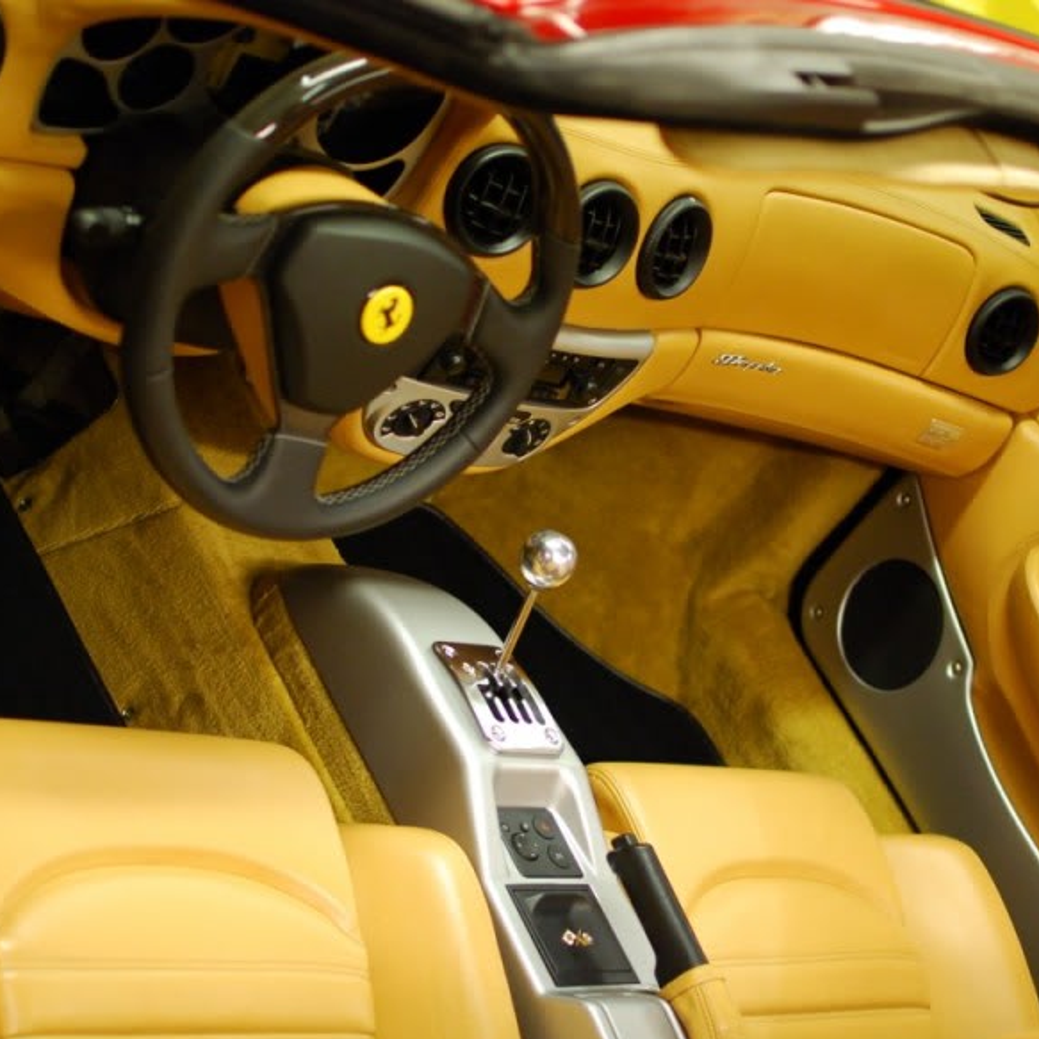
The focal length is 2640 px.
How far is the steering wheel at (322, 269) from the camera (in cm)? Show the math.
Edge pixels: (344, 54), (344, 538)
Physical span ≈ 33.9 cm
Apparent span = 538 - 54 = 484 px
Depth = focal length · physical span / apparent span = 2640 · 33.9 / 484 = 184.9 cm
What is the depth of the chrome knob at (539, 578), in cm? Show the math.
Edge pixels: (543, 529), (506, 677)
Physical span ≈ 12.8 cm
Apparent span = √((543 - 506)² + (677 - 529)²) = 153 px
Depth = focal length · physical span / apparent span = 2640 · 12.8 / 153 = 220.9 cm
